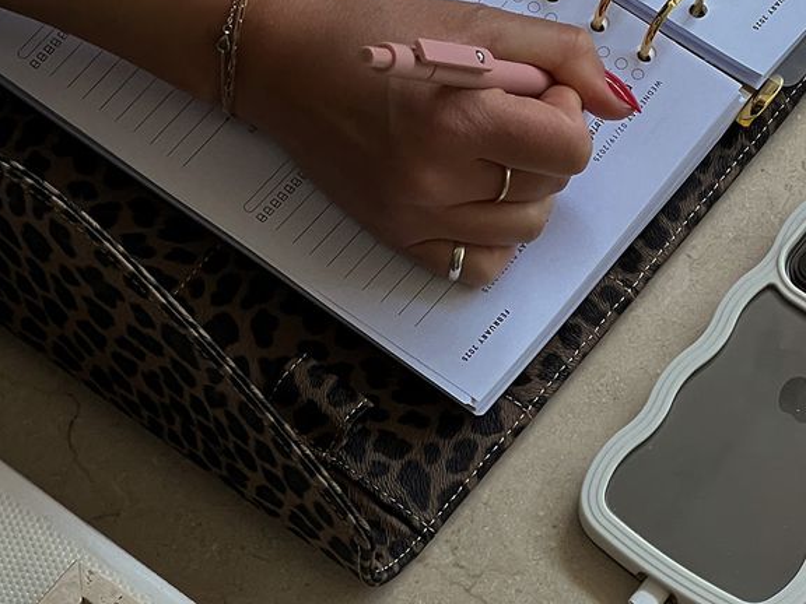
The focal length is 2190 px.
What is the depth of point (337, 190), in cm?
73.4
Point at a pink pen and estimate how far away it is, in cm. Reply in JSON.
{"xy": [456, 67], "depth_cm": 69.6}
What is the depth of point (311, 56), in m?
0.728
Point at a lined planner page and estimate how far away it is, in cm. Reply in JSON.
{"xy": [269, 186], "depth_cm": 74.3}
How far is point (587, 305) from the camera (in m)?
0.741
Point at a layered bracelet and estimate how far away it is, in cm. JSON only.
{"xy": [234, 34], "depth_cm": 73.6}
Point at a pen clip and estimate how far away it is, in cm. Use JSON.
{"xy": [454, 55], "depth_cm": 69.3}
